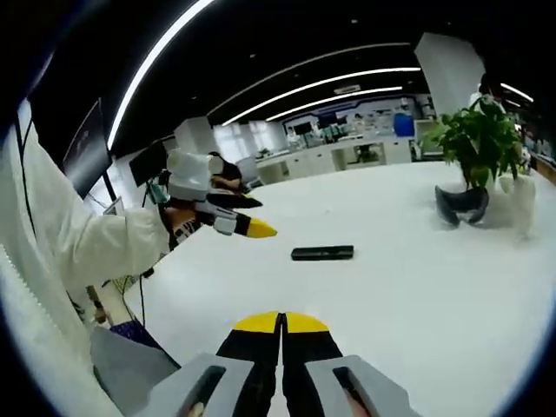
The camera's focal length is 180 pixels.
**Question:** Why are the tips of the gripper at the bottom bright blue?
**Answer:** They aren't blue; the tips of that gripper are yellow.

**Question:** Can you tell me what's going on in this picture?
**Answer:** A gripper with yellow-tipped fingers faces a white table holding a dark oblong object and a leafy plant, while a person in a light-coloured top holds a similar gripper on the left, in a room like a lab or office.

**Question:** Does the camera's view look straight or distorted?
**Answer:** It looks distorted, with curved lines and dark rounded edges like a wide fisheye lens.

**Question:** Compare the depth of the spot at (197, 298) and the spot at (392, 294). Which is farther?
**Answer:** spot at (197, 298)

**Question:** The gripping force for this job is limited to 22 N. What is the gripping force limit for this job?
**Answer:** 22 N

